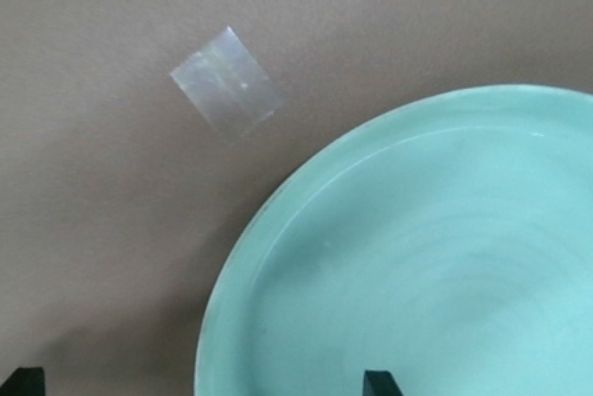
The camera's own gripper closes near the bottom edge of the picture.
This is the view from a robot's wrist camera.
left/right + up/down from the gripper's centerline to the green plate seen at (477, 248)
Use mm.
87 mm to the right, 39 mm up
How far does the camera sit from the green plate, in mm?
173 mm
